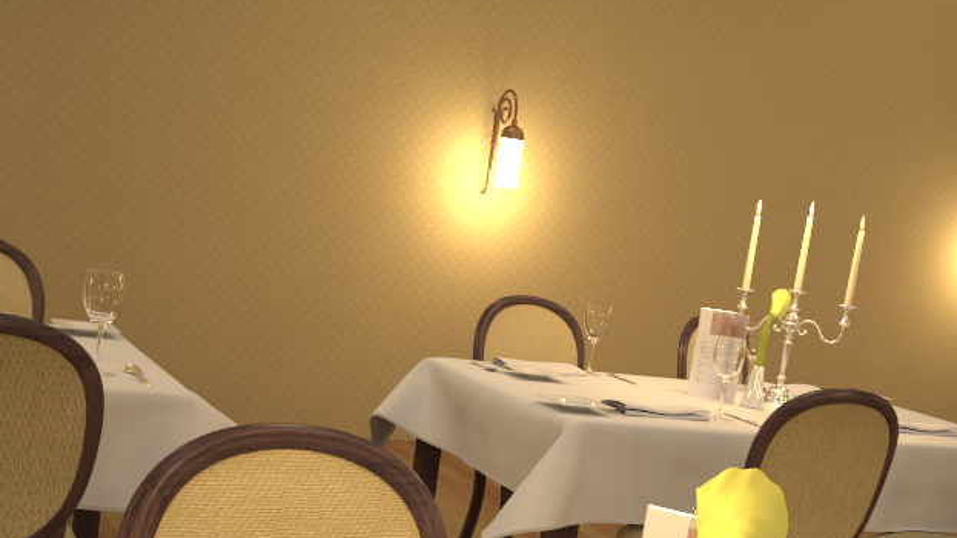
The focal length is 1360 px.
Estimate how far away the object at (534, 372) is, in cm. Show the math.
Edges: (507, 368), (562, 375)
Actual span ≈ 16.5 cm
Apparent span = √((562 - 507)² + (375 - 368)²) = 55 px
Distance from the camera = focal length · actual span / apparent span = 1360 · 16.5 / 55 = 408.0 cm
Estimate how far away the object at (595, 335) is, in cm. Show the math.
Edges: (599, 303), (591, 372)
Actual span ≈ 22.7 cm
Apparent span = √((599 - 591)² + (372 - 303)²) = 69 px
Distance from the camera = focal length · actual span / apparent span = 1360 · 22.7 / 69 = 447.4 cm
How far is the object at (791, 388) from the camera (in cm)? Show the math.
Edges: (740, 399), (820, 386)
Actual span ≈ 28.3 cm
Apparent span = √((820 - 740)² + (399 - 386)²) = 81 px
Distance from the camera = focal length · actual span / apparent span = 1360 · 28.3 / 81 = 475.2 cm
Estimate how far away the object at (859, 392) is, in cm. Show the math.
Edges: (821, 390), (891, 402)
Actual span ≈ 25.2 cm
Apparent span = √((891 - 821)² + (402 - 390)²) = 71 px
Distance from the camera = focal length · actual span / apparent span = 1360 · 25.2 / 71 = 482.7 cm
